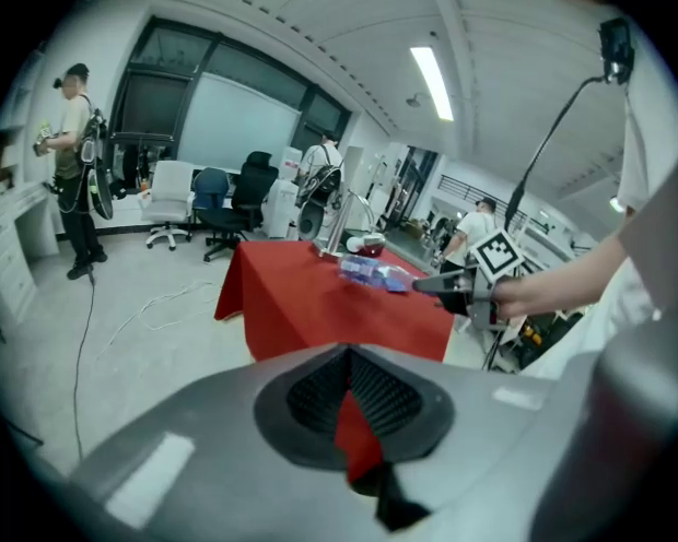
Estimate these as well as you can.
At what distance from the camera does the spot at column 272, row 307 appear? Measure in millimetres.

329 millimetres.

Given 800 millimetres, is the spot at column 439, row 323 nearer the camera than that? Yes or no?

Yes

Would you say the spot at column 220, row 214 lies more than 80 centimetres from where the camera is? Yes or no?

Yes

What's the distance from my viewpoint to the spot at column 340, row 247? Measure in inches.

About 25.5 inches.

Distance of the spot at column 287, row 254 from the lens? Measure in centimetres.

About 50.7 centimetres.

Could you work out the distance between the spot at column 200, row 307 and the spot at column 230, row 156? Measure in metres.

Just about 2.126 metres.

